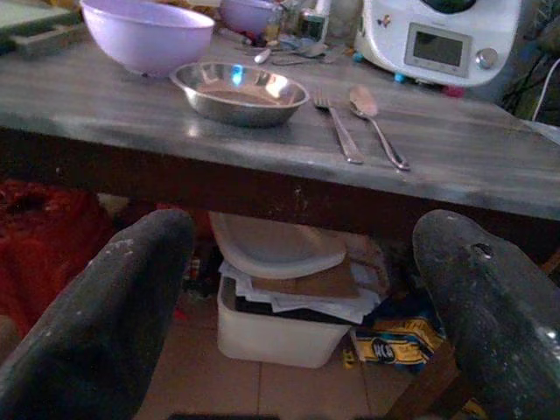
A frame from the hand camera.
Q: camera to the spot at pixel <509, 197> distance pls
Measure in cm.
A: Its depth is about 34.2 cm.
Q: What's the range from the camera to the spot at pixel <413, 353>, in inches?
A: 32.5 in from the camera.
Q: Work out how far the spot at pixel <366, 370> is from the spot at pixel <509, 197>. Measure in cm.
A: It's about 72.5 cm.
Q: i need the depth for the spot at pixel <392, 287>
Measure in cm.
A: The spot at pixel <392, 287> sits about 96.4 cm away.
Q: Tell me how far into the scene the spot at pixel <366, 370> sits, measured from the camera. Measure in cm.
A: About 92.5 cm.
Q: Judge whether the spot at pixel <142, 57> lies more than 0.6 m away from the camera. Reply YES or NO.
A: NO.
